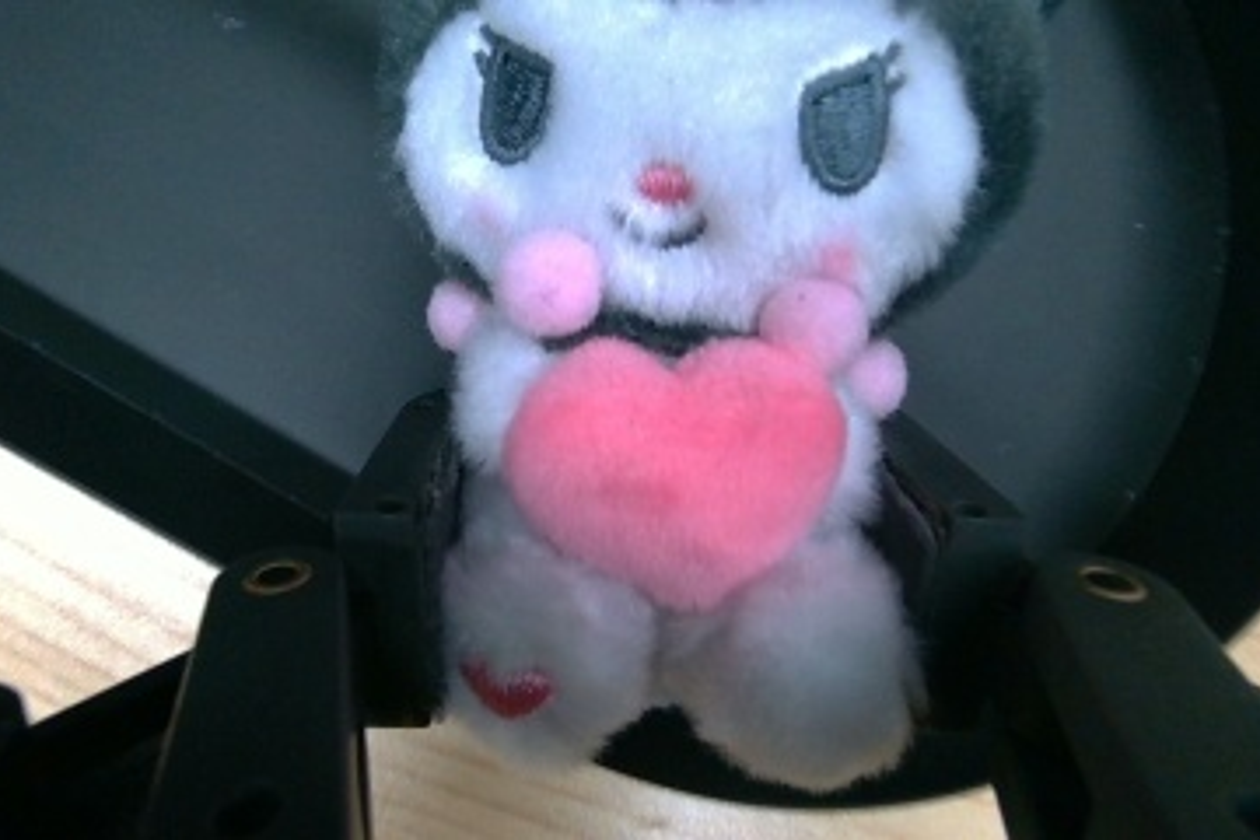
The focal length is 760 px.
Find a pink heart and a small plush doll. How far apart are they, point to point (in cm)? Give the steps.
Pink heart: pixel (670, 463), depth: about 5.9 cm
Small plush doll: pixel (705, 169), depth: about 6.0 cm
Offset in the image plane: about 2.3 cm
Depth offset = 6.0 - 5.9 = 0.1 cm
Straight-line distance = sqrt(offset in the image plane^2 + depth offset^2) = sqrt(2.3^2 + 0.1^2) = 2.3 cm
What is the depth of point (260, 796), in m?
0.048
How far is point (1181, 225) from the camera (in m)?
0.127
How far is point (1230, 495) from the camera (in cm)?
11.5
